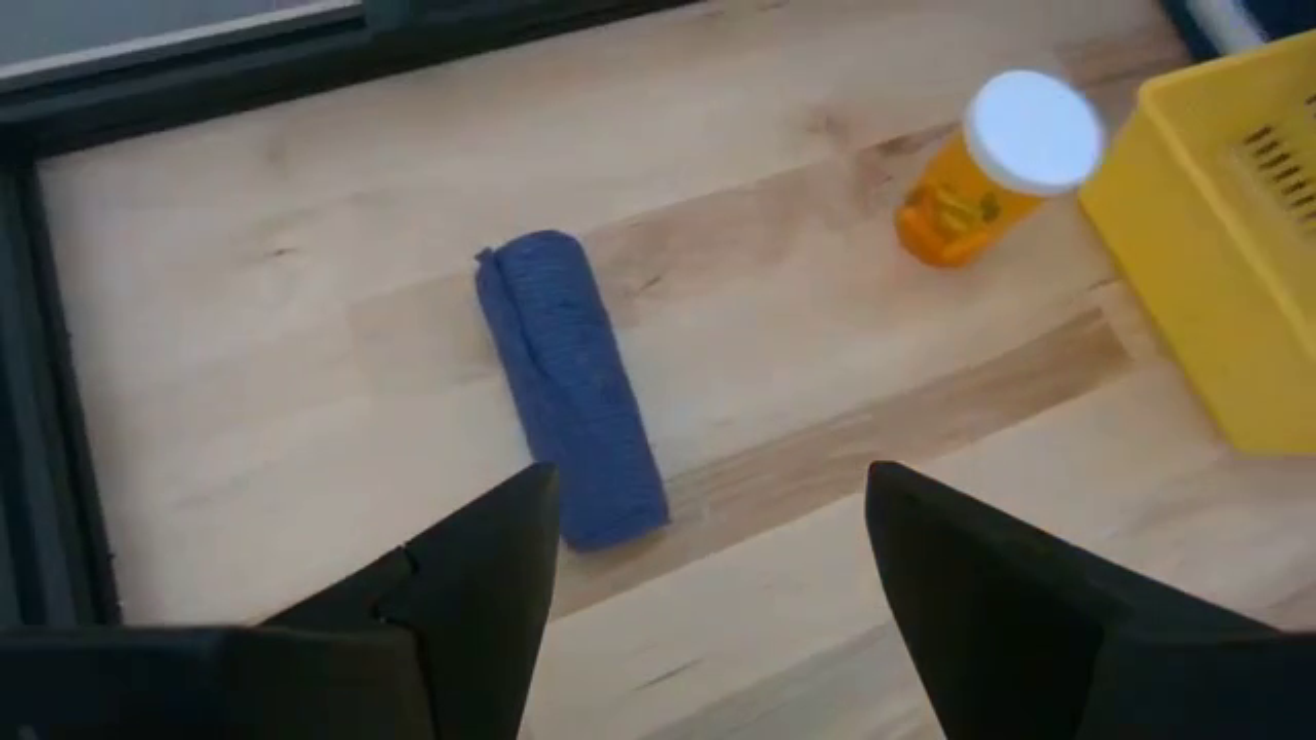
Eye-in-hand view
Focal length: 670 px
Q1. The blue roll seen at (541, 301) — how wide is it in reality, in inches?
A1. 1.5 in

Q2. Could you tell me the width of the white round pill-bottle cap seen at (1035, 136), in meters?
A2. 0.046 m

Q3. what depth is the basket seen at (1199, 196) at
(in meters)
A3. 0.239 m

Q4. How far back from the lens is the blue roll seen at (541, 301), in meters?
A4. 0.224 m

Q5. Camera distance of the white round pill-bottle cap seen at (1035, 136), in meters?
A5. 0.225 m

